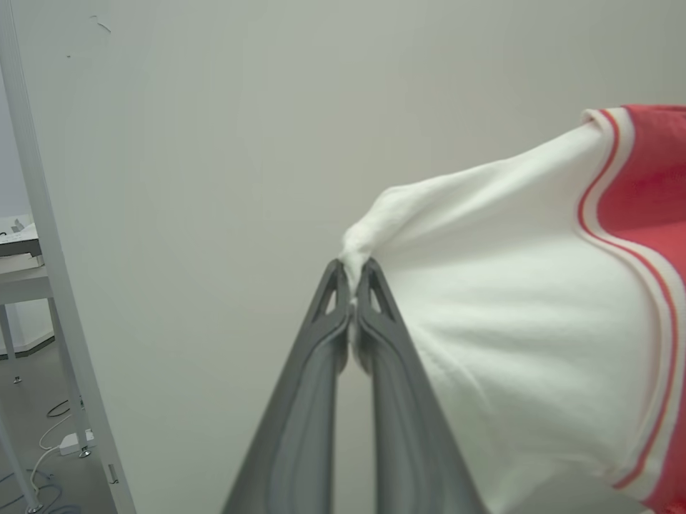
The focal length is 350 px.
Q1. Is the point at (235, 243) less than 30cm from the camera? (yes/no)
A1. No

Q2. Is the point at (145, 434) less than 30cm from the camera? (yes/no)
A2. No

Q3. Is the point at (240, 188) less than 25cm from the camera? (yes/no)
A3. No

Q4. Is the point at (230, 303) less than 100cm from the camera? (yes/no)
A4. Yes

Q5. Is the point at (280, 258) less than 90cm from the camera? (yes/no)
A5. Yes

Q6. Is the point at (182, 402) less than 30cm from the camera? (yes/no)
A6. No

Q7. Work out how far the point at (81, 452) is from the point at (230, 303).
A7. About 129.7cm.

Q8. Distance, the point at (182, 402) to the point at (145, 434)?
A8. About 7.7cm.

